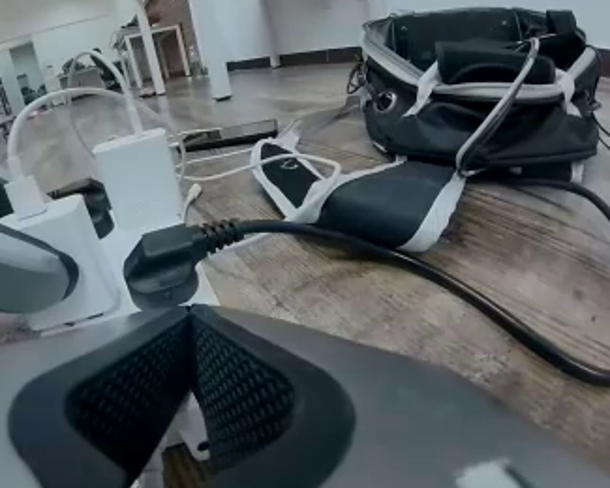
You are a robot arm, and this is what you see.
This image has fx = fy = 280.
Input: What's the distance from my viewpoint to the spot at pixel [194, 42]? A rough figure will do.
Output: Roughly 111 inches.
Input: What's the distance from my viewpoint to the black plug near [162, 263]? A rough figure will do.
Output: Roughly 5 inches.
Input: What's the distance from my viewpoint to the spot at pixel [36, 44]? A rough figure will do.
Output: Roughly 110 inches.
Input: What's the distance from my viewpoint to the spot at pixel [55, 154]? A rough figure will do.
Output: Roughly 20 inches.
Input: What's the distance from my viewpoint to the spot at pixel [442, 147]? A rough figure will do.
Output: Roughly 10 inches.
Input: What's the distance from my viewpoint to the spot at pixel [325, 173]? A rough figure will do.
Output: Roughly 11 inches.
